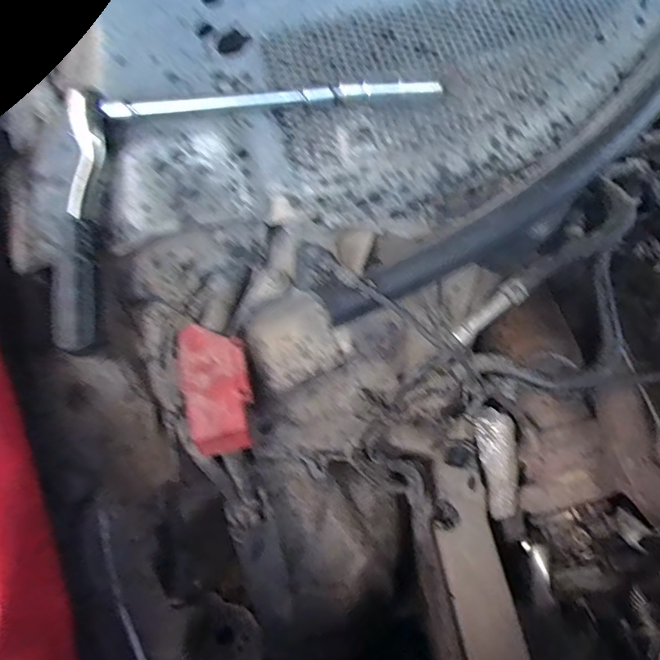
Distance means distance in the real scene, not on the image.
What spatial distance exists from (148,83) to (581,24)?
352 mm

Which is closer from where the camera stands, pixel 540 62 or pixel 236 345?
pixel 236 345

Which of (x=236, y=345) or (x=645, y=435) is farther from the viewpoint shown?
(x=645, y=435)

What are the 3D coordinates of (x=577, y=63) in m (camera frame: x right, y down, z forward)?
(0.196, -0.211, 0.376)

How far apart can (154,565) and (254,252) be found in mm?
223

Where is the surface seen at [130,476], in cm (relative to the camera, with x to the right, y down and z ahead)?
(-13.2, 9.7, 31.5)

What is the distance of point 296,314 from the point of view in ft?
1.108

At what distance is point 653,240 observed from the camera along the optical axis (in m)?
0.432

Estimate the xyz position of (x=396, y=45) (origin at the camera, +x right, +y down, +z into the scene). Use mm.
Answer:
(53, -225, 376)

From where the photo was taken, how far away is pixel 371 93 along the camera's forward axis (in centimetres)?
34.3

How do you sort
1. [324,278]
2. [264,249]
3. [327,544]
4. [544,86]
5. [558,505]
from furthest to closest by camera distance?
[558,505]
[327,544]
[544,86]
[264,249]
[324,278]

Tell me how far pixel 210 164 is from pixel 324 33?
0.153 m

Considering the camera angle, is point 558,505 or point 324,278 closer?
point 324,278

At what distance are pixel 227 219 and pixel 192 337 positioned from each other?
0.271 ft

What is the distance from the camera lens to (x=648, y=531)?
0.494 metres

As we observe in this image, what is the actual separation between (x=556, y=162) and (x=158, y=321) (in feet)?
1.037

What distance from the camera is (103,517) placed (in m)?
0.294

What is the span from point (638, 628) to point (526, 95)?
49.8 cm

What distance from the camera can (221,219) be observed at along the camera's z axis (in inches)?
12.62

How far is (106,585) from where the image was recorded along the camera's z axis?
0.280 m

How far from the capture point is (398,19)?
1.265ft

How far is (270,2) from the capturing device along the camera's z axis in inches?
15.61

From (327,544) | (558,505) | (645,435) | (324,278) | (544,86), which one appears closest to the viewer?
(324,278)
